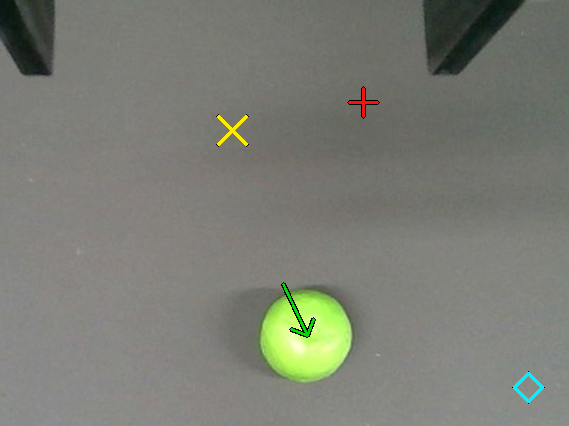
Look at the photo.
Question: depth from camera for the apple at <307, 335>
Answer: The range from the camera to the apple at <307, 335> is 50.3 centimeters.

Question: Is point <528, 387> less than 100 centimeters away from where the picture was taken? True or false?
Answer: true

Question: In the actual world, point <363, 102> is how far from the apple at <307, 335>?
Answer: Going straight from point <363, 102> to the apple at <307, 335> covers 25.9 centimeters.

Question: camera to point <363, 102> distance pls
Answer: Measured from the camera, point <363, 102> is 65.1 centimeters away.

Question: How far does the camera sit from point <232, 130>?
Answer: Point <232, 130> is at a depth of 62.7 centimeters.

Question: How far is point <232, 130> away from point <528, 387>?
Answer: The estimated distance from point <528, 387> to point <232, 130> is 36.2 centimeters.

